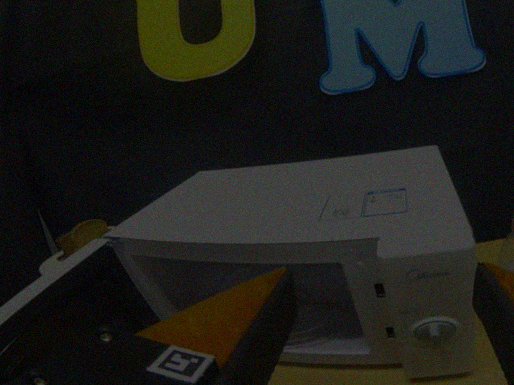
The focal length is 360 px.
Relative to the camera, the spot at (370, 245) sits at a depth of 29.2 centimetres.
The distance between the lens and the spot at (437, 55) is 57.6 centimetres.
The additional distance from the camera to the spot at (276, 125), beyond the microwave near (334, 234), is 41.5 centimetres.
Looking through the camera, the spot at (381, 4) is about 57.5 centimetres away.
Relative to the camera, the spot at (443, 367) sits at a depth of 31.5 centimetres.
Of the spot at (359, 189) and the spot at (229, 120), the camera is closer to the spot at (359, 189).
